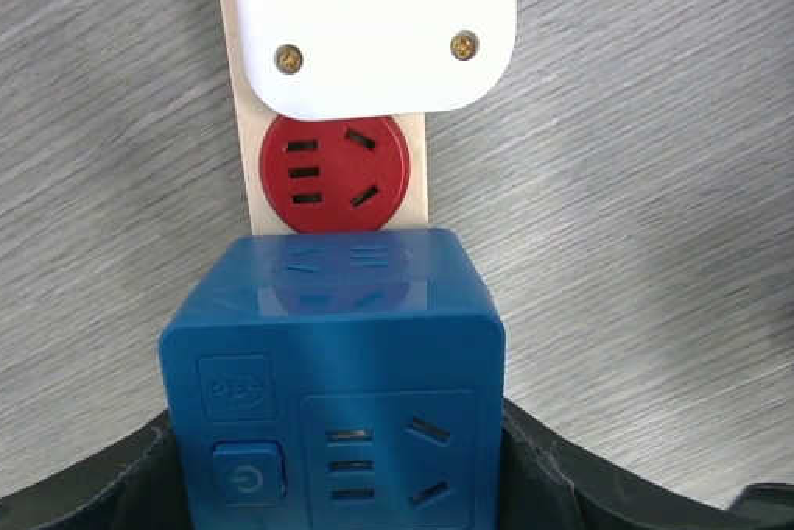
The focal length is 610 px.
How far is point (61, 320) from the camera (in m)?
0.191
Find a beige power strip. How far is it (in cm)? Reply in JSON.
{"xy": [254, 116], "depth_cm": 14.7}
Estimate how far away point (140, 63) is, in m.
0.166
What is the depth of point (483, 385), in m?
0.106
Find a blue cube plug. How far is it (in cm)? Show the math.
Location: (333, 362)
Edges: (171, 417), (502, 404)
Span in pixels = √((502 − 171)² + (417 − 404)²) = 331 px
Physical span ≈ 5.9 cm
Distance = focal length × physical span / span in pixels = 610 × 5.9 / 331 = 10.9 cm
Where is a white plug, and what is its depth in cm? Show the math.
Location: (354, 33)
Edges: (240, 34), (514, 34)
Span in pixels = 514 − 240 = 274 px
Physical span ≈ 5.7 cm
Distance = focal length × physical span / span in pixels = 610 × 5.7 / 274 = 12.7 cm
